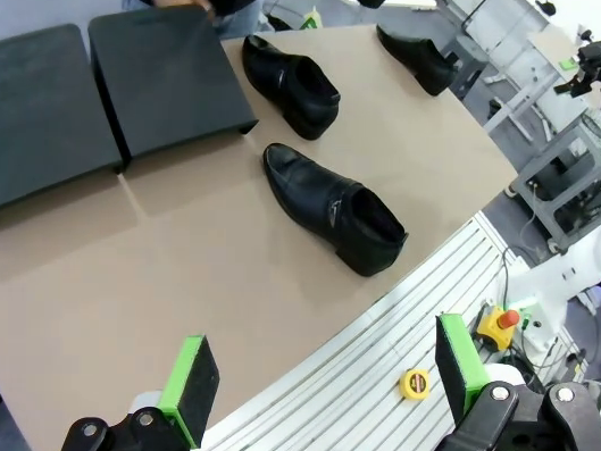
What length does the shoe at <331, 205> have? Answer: roughly 274 mm
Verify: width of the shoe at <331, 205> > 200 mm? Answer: no
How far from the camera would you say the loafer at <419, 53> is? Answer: roughly 1004 mm
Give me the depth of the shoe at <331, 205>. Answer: roughly 606 mm
